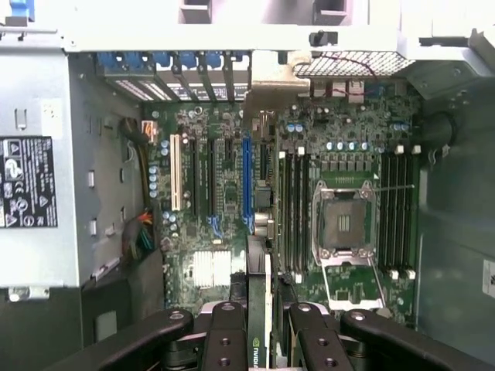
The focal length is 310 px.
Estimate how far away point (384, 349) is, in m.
0.09
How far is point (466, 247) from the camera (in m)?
0.29
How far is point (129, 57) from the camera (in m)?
0.23
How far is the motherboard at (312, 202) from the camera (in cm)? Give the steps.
Physical span ≈ 31.3 cm
Edges: (155, 202), (417, 202)
Span in the image = 417 − 155 = 262 px
Depth = focal length × physical span / span in the image = 310 × 31.3 / 262 = 37.0 cm
